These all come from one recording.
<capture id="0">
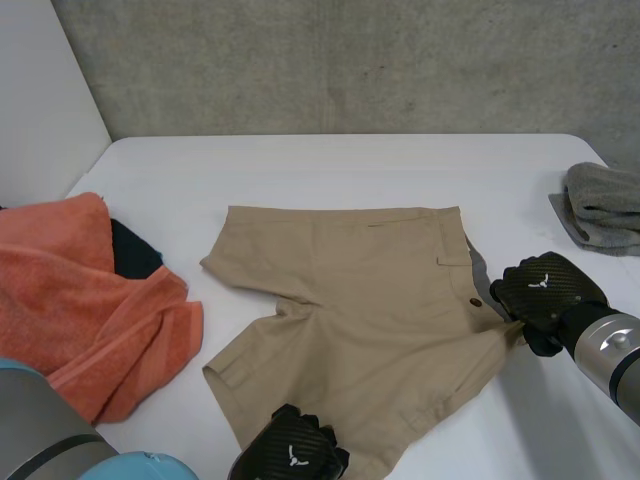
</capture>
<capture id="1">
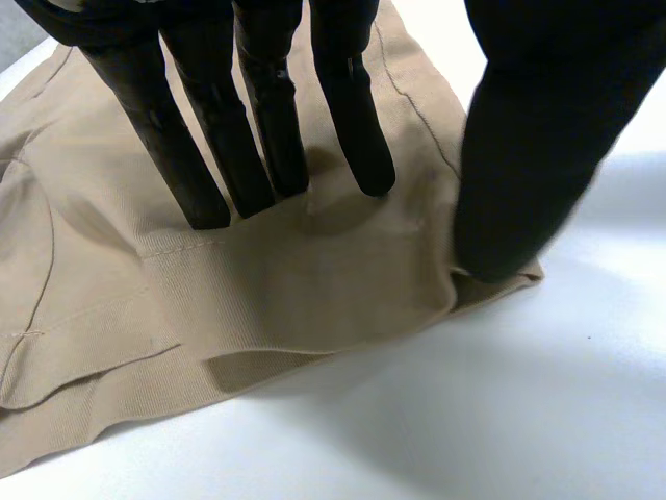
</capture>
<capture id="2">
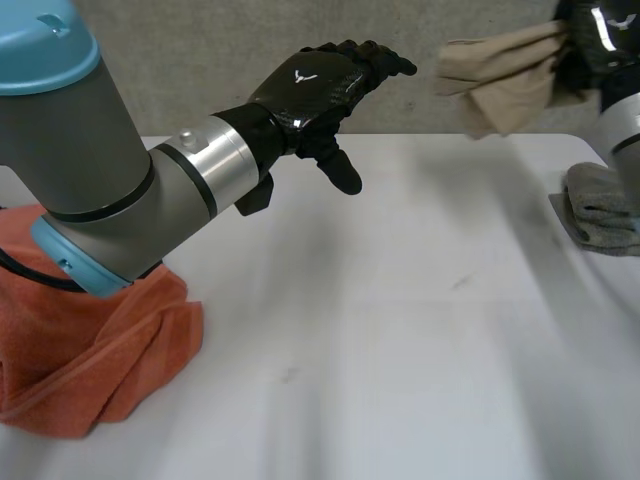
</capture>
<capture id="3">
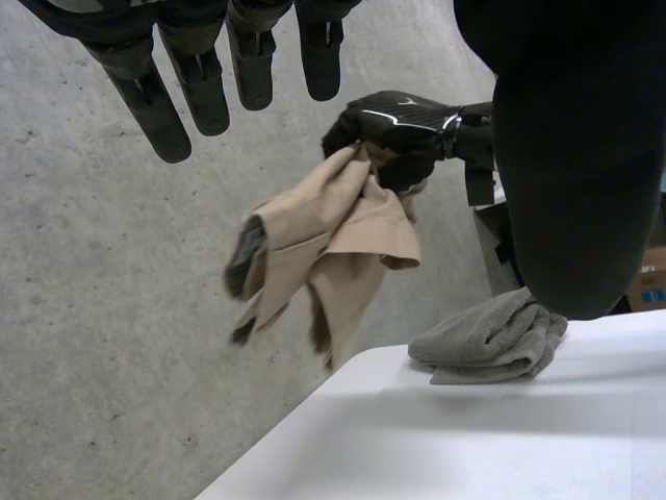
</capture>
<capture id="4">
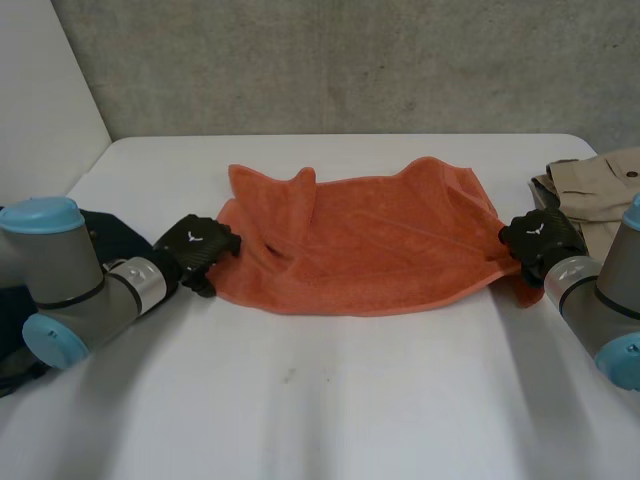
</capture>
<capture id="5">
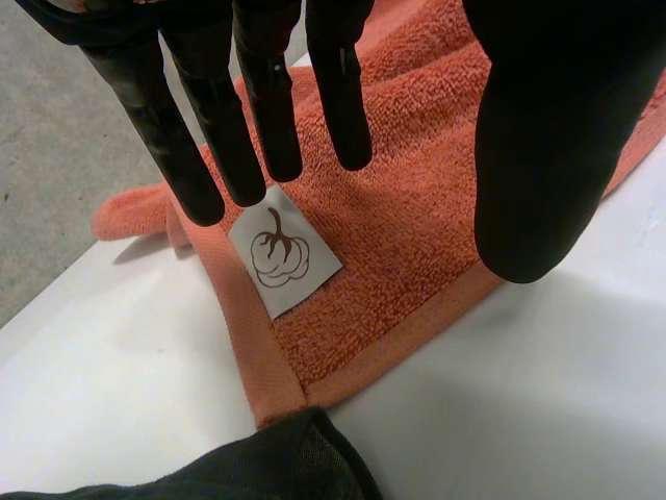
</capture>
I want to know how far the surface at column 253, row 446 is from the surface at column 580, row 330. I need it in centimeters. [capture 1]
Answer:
About 17.9 centimetres, straight-line.
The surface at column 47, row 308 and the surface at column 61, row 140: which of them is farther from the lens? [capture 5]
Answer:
The surface at column 61, row 140 is further.
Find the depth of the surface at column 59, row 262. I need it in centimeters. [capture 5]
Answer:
About 49.5 centimetres.
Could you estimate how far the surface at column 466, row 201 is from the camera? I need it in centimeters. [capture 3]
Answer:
It's 166.5 centimetres away.
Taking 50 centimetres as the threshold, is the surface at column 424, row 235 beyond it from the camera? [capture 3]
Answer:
Yep
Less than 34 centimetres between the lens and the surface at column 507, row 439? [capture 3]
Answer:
Nope
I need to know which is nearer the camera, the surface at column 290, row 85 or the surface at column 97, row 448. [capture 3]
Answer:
It's the surface at column 97, row 448.
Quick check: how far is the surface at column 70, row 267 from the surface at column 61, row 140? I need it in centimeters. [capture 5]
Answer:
That's roughly 15.4 centimetres.
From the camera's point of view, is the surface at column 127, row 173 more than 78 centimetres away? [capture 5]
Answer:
Nope
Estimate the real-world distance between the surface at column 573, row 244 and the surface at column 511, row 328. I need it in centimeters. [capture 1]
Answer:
Just about 5.9 centimetres.
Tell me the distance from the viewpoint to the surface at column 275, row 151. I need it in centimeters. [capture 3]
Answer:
It's 91.6 centimetres away.
